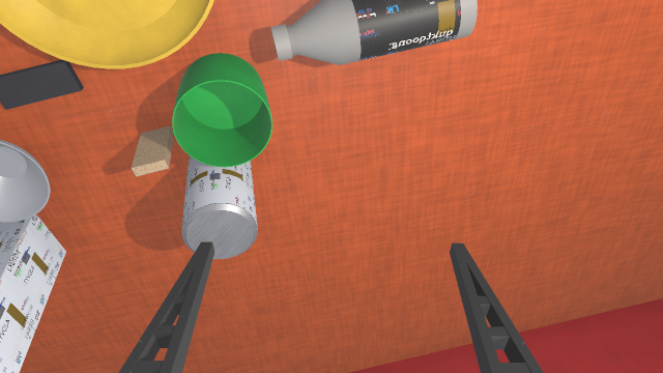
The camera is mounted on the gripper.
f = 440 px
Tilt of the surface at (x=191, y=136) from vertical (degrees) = 1
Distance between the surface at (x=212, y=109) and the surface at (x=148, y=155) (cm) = 8.0
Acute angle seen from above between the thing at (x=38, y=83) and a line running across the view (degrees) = 10
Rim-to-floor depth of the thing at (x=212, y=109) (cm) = 6.8
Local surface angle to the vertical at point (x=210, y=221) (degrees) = 90
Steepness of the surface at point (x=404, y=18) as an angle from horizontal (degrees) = 16
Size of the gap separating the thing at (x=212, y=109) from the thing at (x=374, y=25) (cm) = 2.6
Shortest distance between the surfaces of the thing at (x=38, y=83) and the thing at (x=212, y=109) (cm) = 8.5
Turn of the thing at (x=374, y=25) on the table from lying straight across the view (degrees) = 8
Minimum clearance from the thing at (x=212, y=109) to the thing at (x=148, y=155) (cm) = 2.2
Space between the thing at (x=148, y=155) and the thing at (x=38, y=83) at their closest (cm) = 6.5
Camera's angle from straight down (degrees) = 38
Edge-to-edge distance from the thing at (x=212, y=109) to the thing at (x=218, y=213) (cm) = 0.7
